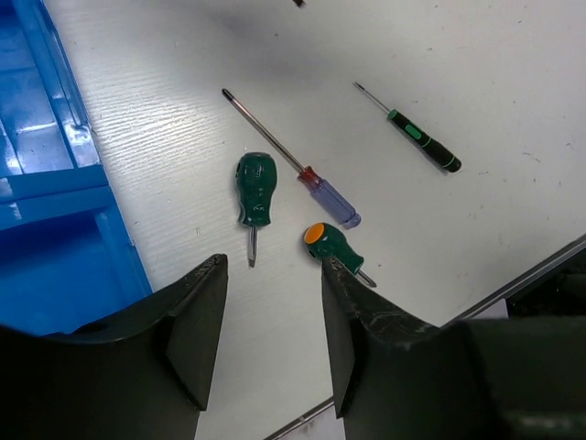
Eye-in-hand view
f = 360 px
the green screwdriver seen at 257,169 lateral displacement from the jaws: Left by 0.7 in.
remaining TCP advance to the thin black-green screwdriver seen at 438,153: 8.6 in.
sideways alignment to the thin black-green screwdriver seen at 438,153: Right by 6.5 in.
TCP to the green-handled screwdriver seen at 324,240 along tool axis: 4.2 in.
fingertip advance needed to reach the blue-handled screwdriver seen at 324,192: 5.9 in.
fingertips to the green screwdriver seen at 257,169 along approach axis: 5.3 in.
